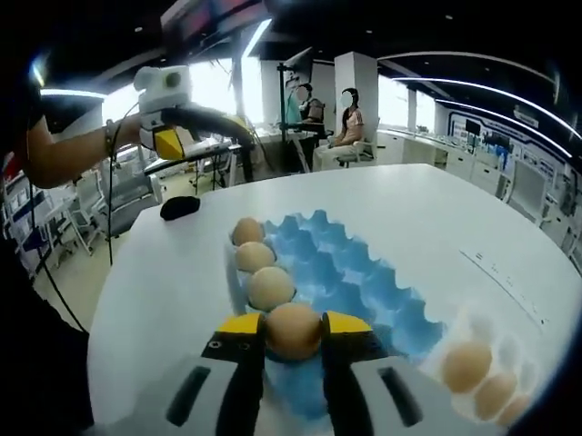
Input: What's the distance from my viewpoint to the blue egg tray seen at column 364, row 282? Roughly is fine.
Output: Depth: 7 inches.
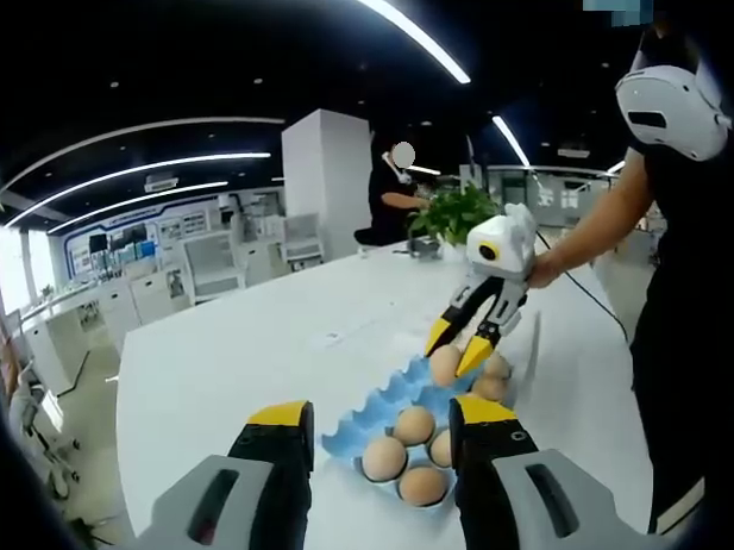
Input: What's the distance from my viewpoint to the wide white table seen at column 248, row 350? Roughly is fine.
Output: Depth: 18 inches.
